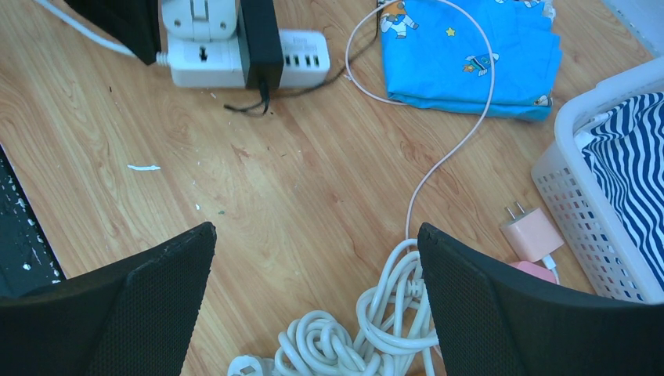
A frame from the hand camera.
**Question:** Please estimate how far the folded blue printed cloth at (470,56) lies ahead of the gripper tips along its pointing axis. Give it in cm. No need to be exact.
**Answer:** approximately 28 cm

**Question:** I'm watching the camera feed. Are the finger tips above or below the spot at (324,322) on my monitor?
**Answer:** above

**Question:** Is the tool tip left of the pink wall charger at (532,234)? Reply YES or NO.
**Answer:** YES

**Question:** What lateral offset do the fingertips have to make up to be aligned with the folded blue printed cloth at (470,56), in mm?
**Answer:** right 167 mm

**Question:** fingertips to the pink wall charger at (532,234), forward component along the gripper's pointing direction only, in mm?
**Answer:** approximately 97 mm

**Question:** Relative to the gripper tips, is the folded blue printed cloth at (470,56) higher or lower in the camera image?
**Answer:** higher

